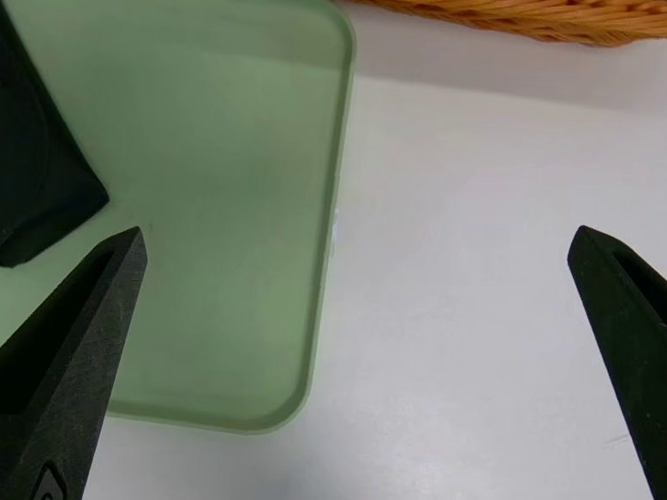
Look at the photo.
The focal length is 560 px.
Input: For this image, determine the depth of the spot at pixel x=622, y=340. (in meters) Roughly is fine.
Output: It's roughly 0.10 m from the lens.
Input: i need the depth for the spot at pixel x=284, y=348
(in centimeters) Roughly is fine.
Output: That's 34 cm.
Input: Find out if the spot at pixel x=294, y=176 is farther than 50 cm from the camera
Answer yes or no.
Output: no
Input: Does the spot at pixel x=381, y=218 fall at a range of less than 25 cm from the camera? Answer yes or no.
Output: no
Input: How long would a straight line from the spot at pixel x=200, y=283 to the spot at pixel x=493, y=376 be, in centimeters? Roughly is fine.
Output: The distance is about 19 cm.
